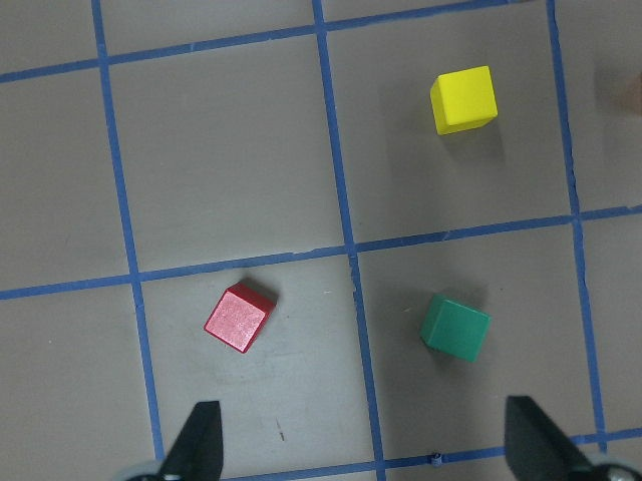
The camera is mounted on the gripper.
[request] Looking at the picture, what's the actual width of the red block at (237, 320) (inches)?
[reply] 1.9 inches
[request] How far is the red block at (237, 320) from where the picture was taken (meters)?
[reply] 0.460 meters
